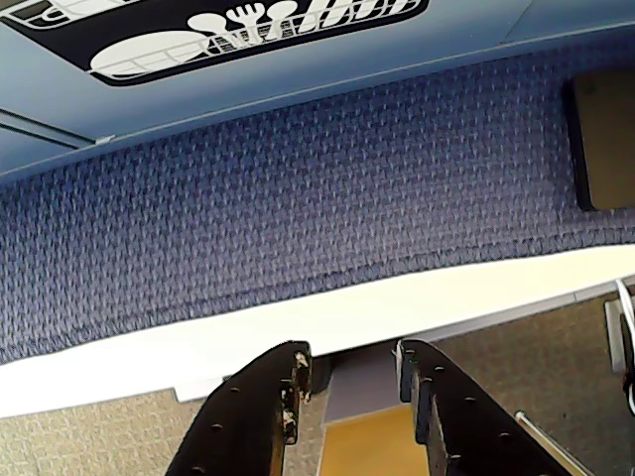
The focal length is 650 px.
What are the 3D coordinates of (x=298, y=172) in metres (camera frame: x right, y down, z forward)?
(-0.020, -0.030, 0.309)

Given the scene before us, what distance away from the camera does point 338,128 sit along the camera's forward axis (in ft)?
1.000

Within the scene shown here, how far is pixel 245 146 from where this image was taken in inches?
12.22

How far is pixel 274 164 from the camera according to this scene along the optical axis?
0.310 m

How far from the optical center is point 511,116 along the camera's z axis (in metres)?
0.294

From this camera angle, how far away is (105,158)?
0.319 m

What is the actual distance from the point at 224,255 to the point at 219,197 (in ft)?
0.092

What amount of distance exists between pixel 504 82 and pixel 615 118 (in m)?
0.053

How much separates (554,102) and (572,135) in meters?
0.019

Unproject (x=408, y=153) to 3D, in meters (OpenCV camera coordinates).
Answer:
(0.031, -0.038, 0.301)

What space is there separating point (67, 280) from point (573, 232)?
0.250 metres

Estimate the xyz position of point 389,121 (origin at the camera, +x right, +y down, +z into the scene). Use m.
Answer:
(0.022, -0.053, 0.302)

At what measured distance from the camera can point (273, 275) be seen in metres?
0.316

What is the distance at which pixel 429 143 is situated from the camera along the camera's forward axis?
29.9 centimetres

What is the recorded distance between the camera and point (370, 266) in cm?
31.0

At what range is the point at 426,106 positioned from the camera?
29.9 centimetres

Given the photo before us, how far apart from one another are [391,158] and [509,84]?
63 millimetres

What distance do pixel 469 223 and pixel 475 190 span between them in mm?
15
